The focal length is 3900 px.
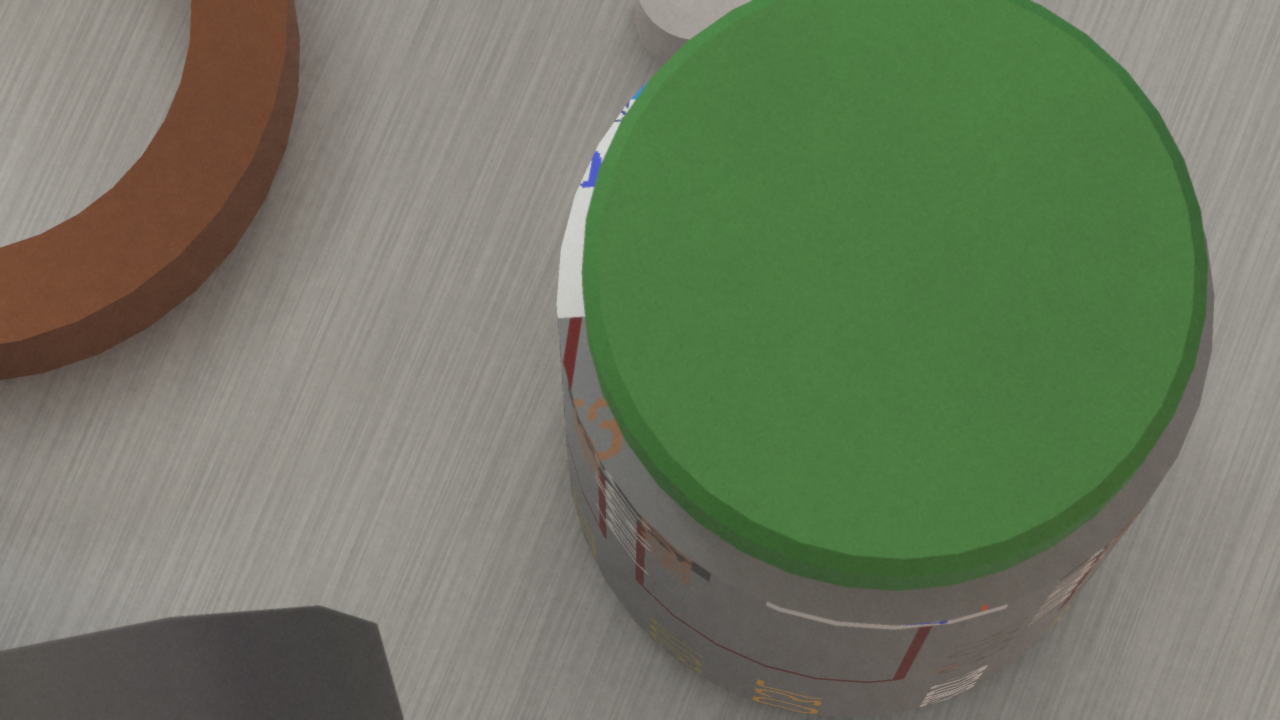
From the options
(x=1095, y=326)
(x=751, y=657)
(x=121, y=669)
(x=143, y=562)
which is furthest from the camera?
(x=143, y=562)

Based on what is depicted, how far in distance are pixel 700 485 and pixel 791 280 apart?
0.095ft

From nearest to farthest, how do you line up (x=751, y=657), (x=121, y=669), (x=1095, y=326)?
(x=121, y=669) < (x=1095, y=326) < (x=751, y=657)

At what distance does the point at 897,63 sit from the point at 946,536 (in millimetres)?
62

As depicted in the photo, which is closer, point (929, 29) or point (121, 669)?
point (121, 669)

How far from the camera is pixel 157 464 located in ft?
2.019

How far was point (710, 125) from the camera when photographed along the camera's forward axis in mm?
499

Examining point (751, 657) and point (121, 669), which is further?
point (751, 657)

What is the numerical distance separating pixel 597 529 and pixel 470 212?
0.244 feet

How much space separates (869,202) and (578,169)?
135 mm

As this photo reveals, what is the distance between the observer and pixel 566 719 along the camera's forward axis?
60.7 cm

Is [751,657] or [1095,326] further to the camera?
[751,657]

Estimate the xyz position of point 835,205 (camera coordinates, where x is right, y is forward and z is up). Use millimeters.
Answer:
(25, 497, 20)

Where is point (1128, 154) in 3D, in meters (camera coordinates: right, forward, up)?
(0.063, 0.499, 0.026)

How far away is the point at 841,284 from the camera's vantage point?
495mm

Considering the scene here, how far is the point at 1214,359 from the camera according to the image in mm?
620

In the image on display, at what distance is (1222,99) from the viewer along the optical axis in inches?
24.76

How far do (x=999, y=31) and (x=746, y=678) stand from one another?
4.87 inches

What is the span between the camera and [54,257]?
59.8 cm

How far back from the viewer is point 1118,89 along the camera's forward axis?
50.1cm

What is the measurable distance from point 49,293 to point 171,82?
0.162ft

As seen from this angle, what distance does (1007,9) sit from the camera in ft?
1.650

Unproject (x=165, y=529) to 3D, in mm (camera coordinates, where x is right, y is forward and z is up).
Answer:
(-75, 613, -27)
